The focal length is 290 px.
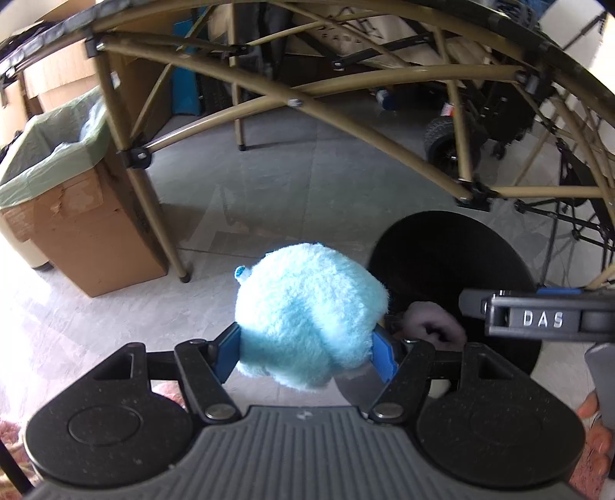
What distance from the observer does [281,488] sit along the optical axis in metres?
0.04

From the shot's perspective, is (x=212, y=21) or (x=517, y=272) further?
(x=212, y=21)

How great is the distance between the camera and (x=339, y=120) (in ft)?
0.72

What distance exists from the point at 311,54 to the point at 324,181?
347mm

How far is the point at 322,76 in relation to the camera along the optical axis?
1085mm

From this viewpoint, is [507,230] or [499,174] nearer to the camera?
[507,230]

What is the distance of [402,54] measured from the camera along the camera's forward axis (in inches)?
21.45

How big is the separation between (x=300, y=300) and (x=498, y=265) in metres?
0.30

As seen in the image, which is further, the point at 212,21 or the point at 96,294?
the point at 212,21

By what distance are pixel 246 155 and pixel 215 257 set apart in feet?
1.10

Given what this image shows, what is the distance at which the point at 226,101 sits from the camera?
77.8 cm

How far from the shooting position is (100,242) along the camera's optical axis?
0.39 metres

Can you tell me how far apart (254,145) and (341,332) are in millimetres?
760

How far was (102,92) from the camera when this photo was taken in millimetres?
203

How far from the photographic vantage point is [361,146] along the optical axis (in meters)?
0.81

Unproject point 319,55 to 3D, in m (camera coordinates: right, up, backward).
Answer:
(0.034, 0.514, -0.601)

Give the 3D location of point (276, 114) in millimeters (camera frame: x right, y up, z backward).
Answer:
(-100, 482, -885)
